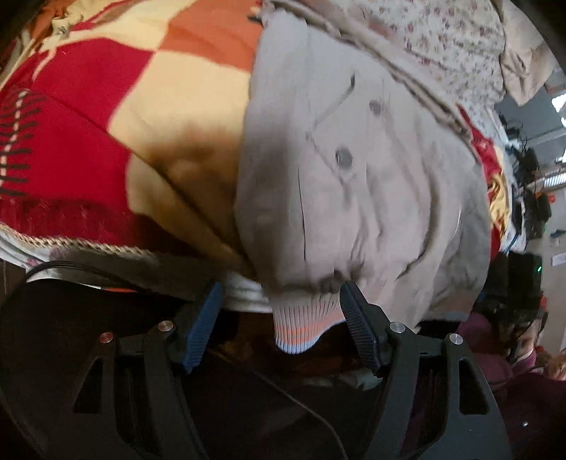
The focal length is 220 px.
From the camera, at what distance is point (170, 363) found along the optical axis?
5.7 centimetres

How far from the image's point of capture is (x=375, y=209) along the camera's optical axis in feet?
0.495

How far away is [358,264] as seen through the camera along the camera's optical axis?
0.143 m

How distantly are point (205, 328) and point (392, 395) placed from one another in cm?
7.7

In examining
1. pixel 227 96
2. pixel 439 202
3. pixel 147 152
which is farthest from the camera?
pixel 439 202

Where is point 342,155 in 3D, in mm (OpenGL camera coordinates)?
(45, 55, -145)

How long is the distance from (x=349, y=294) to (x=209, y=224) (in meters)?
0.082

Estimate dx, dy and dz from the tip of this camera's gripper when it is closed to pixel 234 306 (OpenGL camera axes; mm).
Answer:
(-30, -13, -3)

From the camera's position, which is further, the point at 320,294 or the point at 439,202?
the point at 439,202

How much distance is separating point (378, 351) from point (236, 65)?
0.665 ft

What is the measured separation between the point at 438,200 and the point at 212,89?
0.744 ft

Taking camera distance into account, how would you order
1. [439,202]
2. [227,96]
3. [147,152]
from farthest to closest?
1. [439,202]
2. [227,96]
3. [147,152]

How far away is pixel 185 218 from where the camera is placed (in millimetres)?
106

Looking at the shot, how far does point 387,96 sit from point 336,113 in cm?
10.2

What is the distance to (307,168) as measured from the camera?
0.130m

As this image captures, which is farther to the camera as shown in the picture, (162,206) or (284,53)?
(284,53)

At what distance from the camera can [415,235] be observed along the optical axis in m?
0.168

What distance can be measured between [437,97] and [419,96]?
43mm

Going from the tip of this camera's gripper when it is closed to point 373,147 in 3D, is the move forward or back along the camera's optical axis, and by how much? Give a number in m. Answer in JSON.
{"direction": "forward", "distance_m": 0.032}

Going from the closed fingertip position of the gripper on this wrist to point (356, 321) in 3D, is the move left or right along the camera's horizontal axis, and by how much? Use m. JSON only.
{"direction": "right", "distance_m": 0.035}

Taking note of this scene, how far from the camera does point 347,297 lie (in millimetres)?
103

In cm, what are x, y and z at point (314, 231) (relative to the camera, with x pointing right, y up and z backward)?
(2.0, 0.0, -12.7)

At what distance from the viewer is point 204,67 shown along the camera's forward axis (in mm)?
124

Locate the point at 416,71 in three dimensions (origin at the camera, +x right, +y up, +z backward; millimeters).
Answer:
(219, 258, -226)

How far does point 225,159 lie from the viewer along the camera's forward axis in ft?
0.403

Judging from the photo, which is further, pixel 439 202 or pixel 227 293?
pixel 439 202

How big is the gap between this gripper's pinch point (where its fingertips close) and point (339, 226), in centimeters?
5.4
